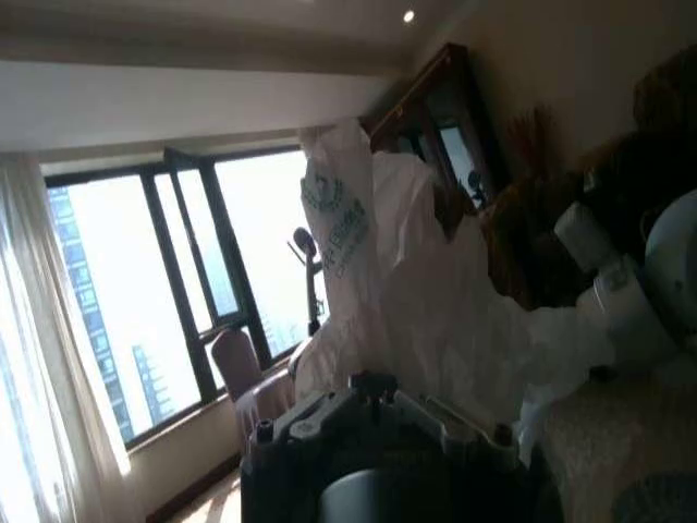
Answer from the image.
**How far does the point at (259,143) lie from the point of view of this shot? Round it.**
About 166 inches

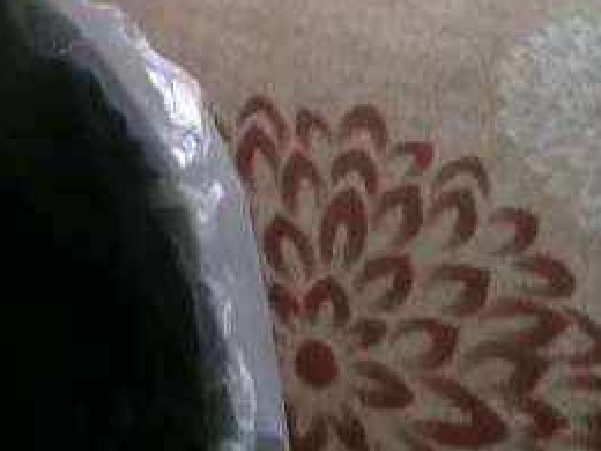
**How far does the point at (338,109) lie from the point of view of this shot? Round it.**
About 36 inches

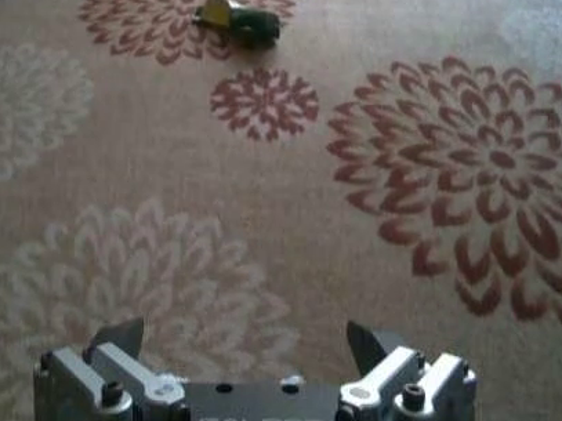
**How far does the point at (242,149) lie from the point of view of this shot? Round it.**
About 31 inches

